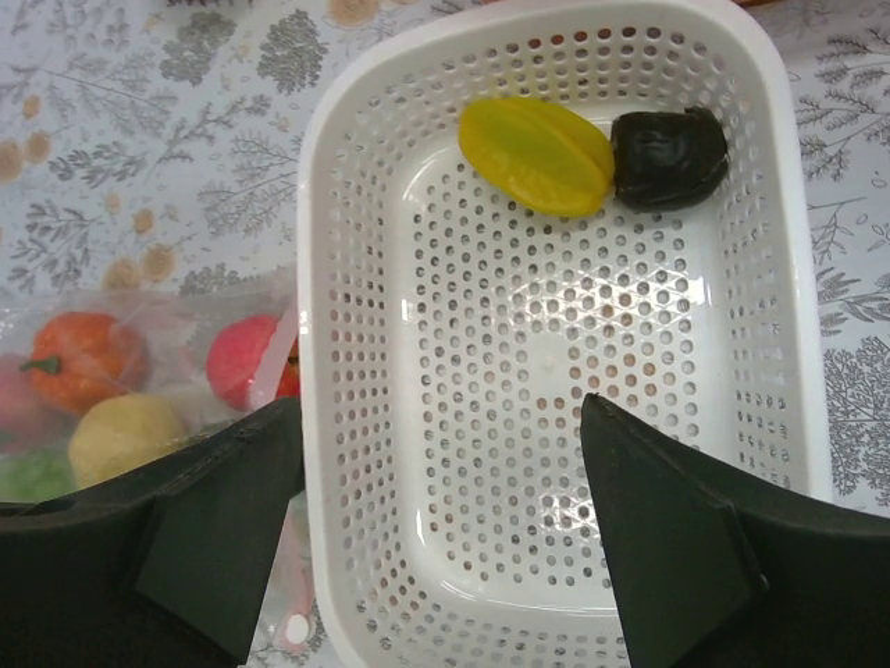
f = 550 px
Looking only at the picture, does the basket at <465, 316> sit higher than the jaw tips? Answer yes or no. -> Yes
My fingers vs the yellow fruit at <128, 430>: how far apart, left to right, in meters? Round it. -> 0.21 m left
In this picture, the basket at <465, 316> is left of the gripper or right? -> Right
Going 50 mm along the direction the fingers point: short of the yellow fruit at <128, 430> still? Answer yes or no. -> Yes
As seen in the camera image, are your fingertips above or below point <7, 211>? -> Below
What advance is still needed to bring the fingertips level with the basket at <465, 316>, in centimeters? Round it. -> 16 cm
